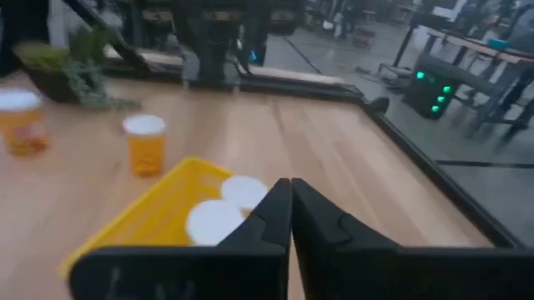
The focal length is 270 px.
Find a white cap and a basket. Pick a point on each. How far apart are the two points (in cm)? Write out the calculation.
White cap: at (139, 124), depth ≈ 31.2 cm
Basket: at (148, 225), depth ≈ 25.0 cm
Gap across the image ≈ 10.6 cm
Depth gap = 31.2 − 25.0 = 6.2 cm
Straight-line distance = √(gap across the image² + depth gap²) = √(10.6² + 6.2²) = 12.3 cm
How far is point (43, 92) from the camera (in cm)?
41.7
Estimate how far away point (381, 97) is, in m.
0.66
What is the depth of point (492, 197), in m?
2.15
